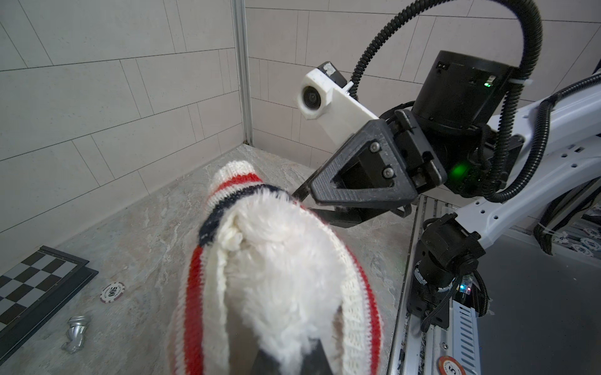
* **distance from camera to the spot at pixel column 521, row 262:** 51.3cm
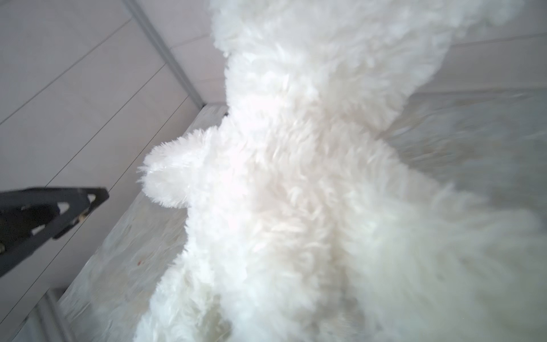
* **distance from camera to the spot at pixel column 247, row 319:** 6.2cm
